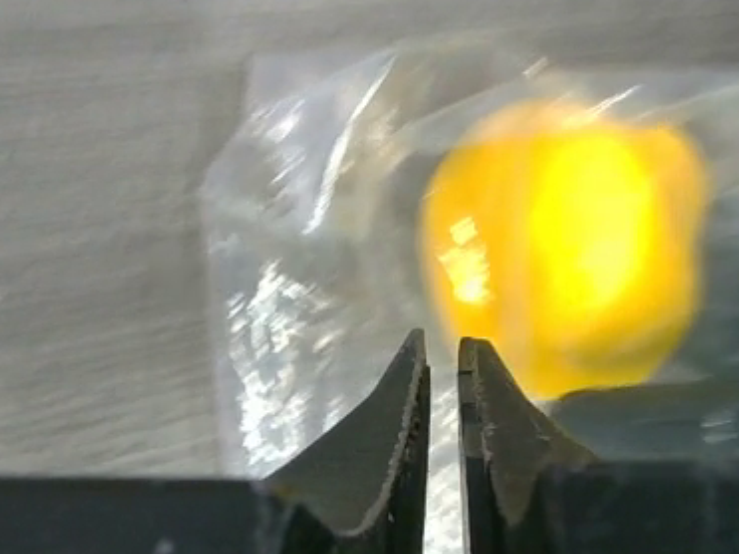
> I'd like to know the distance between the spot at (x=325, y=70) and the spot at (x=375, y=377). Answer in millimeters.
Straight line: 87 millimeters.
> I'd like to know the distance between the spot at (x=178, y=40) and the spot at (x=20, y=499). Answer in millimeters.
Straight line: 180 millimeters.
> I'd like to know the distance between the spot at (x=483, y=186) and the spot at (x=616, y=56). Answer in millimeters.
Straight line: 78 millimeters.
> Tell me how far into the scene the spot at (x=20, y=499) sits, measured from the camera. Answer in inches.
Estimated at 1.4 inches.
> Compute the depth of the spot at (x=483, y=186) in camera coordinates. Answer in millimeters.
Roughly 195 millimeters.
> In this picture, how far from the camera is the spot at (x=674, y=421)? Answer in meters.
The depth is 0.147 meters.
